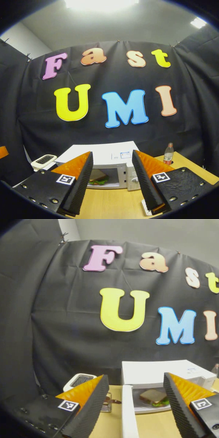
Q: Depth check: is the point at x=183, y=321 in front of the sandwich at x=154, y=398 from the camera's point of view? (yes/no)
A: no
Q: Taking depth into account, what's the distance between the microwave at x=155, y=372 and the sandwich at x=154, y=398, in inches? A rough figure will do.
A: 8 in
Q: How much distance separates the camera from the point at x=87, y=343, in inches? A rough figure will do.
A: 29 in
